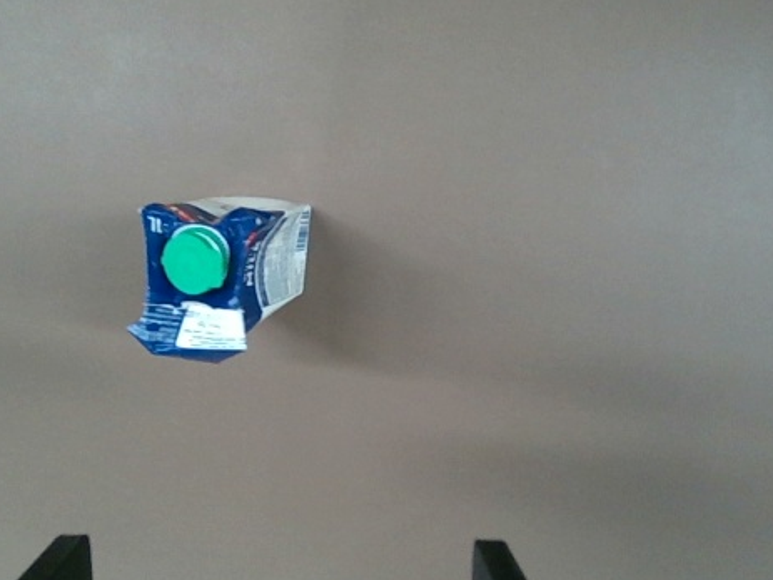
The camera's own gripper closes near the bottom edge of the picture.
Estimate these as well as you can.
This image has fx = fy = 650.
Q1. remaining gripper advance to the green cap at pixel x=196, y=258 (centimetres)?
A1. 16.3 centimetres more.

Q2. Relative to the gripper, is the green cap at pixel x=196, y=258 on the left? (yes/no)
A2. yes

